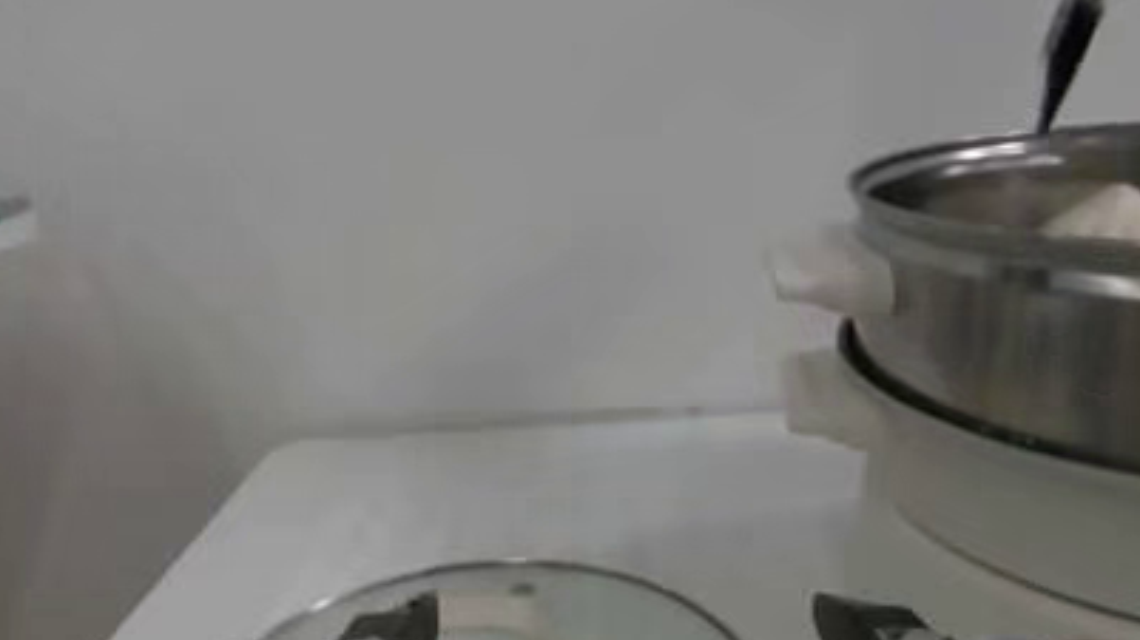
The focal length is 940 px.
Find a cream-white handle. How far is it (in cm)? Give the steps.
Location: (828, 274)
Edge pixels: (769, 271), (891, 271)
Apparent size = 891 − 769 = 122 px
Physical size ≈ 4.8 cm
Distance = focal length × physical size ÷ apparent size = 940 × 4.8 ÷ 122 = 37.0 cm
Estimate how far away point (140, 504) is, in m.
0.819
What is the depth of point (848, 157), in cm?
67.9
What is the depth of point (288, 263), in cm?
73.4
